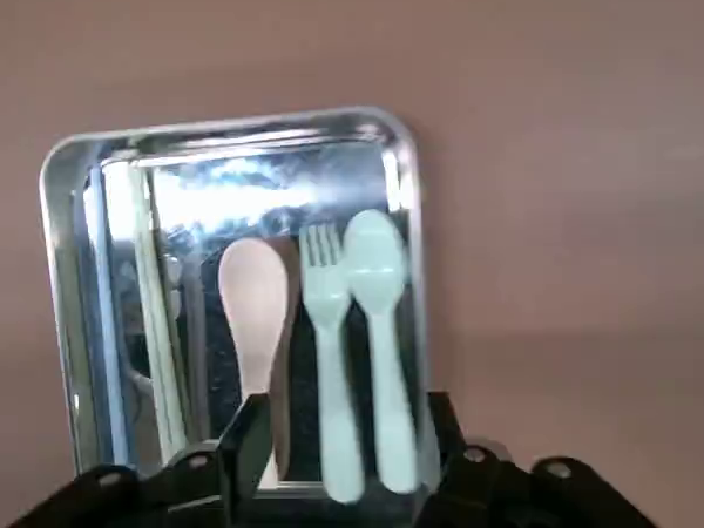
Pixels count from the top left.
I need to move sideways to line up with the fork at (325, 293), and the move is 2.0 centimeters left.
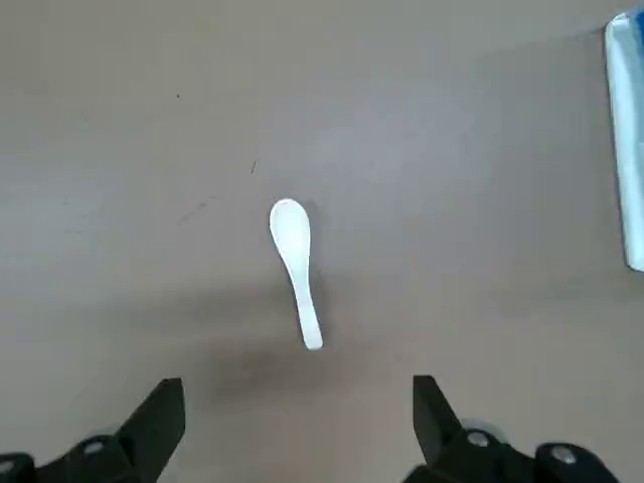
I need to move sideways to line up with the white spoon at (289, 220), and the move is 2.3 centimeters left.
